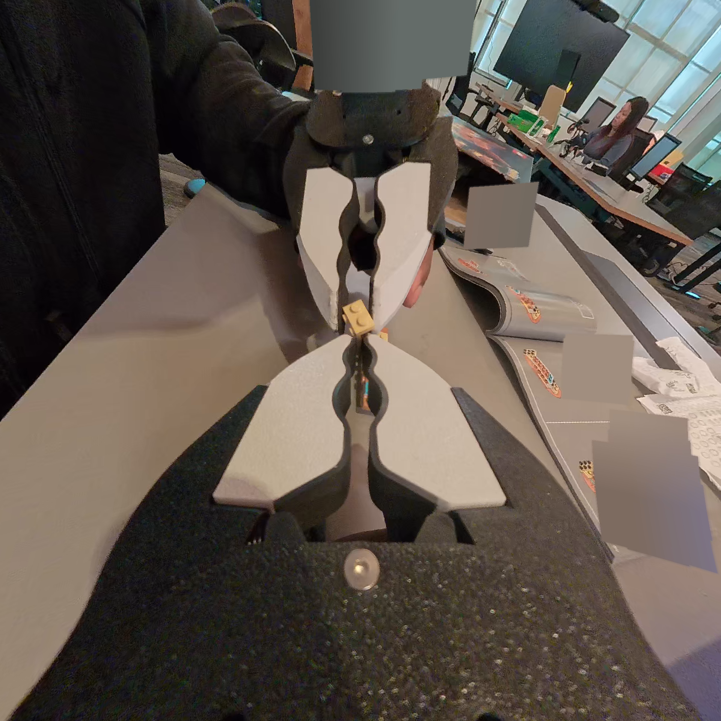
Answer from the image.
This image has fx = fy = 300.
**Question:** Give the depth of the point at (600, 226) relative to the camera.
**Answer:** 221.0 cm.

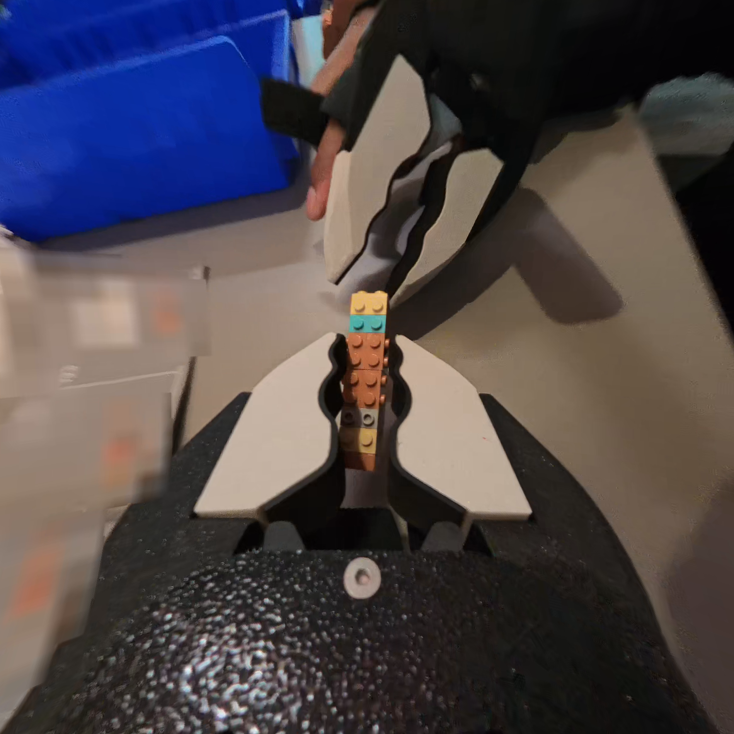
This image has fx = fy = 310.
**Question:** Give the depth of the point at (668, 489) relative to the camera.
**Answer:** 14.4 cm.

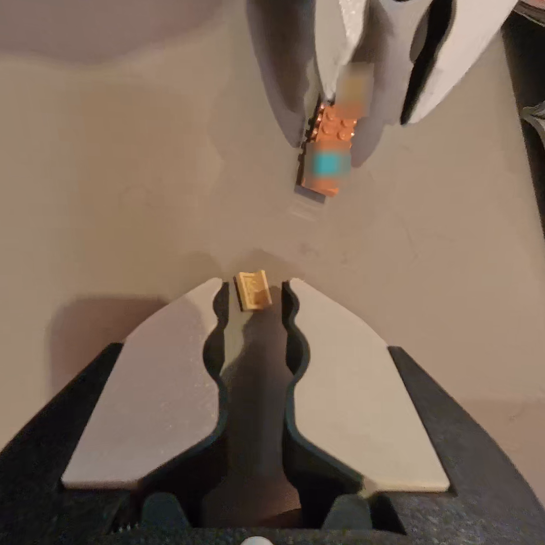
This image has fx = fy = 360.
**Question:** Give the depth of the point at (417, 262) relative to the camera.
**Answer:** 18.8 cm.

